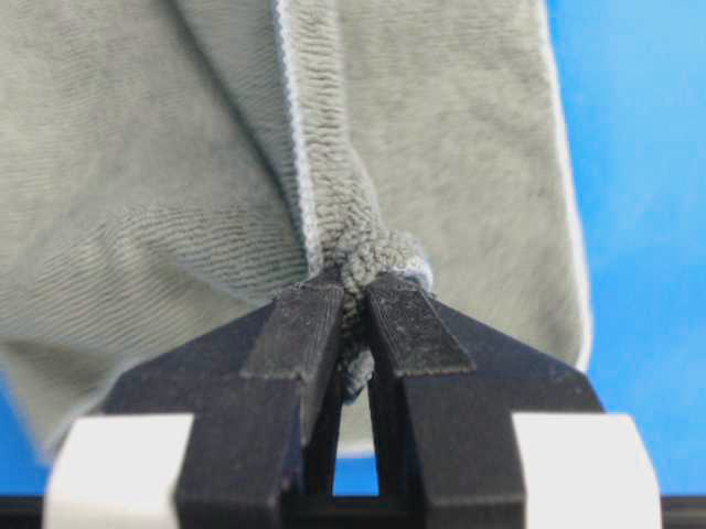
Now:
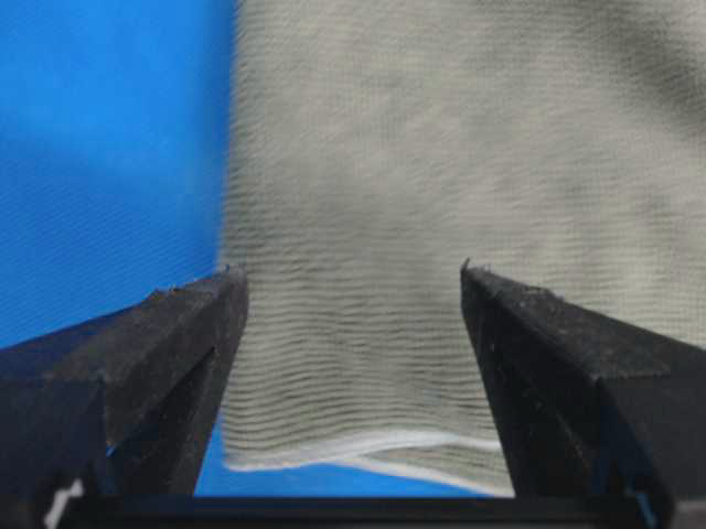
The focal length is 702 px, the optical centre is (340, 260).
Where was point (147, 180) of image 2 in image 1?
out of view
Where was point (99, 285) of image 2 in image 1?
out of view
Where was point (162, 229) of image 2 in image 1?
out of view
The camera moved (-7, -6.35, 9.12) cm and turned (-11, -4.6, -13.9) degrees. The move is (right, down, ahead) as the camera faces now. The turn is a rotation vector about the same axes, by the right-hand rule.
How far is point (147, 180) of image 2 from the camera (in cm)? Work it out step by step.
Same point in image 1: out of view, so can't triangulate
Depth ≈ 20.1 cm
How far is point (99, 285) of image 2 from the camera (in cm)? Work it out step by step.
Same point in image 1: out of view, so can't triangulate
Depth ≈ 20.4 cm
